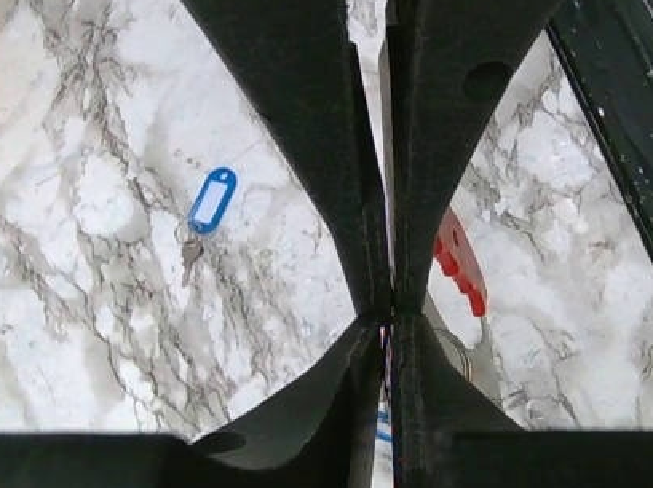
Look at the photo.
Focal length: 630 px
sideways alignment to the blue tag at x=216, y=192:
left: 13cm
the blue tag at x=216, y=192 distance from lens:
43cm
